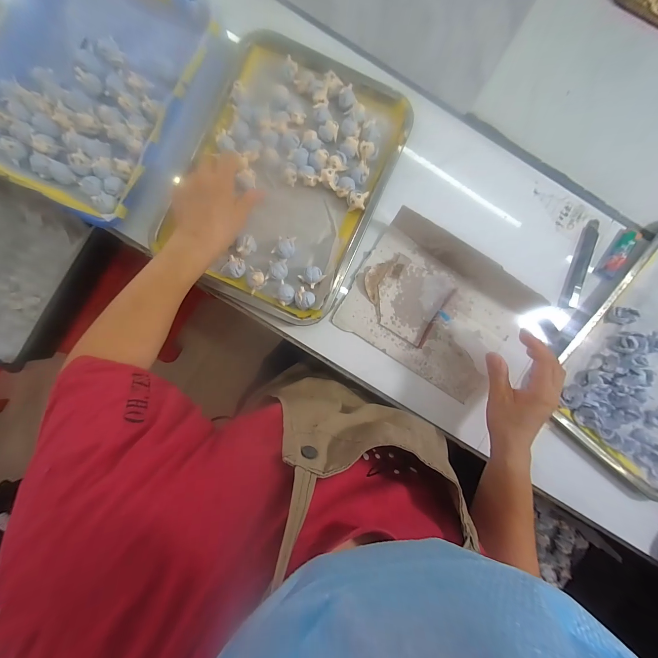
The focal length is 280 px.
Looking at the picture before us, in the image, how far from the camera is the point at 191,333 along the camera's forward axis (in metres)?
1.191

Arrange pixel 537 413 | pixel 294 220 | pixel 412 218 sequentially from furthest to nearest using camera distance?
pixel 294 220 → pixel 412 218 → pixel 537 413

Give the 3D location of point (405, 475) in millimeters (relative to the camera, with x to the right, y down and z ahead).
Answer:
(78, 150, 290)

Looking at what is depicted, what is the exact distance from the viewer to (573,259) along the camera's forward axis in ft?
1.379

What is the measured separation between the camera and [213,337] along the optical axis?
1.196 m

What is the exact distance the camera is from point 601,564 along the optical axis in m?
0.471

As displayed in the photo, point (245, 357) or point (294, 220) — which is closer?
point (294, 220)

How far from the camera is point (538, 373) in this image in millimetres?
319

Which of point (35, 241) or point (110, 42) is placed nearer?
point (110, 42)

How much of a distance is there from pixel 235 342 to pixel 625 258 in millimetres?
1153

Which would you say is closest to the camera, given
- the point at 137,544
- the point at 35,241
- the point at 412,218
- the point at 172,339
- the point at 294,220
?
the point at 137,544

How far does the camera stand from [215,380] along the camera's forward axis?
1.212 metres

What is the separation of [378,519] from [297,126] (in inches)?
18.65

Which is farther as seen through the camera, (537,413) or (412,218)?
(412,218)

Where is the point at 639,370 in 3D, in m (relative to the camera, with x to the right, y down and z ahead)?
(0.440, 0.058, 0.402)

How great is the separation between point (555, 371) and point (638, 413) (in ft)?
0.734

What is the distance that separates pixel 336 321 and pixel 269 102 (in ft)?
1.035

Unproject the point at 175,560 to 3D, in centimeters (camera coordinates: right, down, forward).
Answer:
(-8.7, 13.0, 16.0)

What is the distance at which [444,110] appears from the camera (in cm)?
42.1

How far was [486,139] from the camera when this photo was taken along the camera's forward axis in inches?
16.66

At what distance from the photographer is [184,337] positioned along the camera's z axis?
3.894 feet

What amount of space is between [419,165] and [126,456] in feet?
1.728

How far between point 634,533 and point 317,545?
1.772 feet
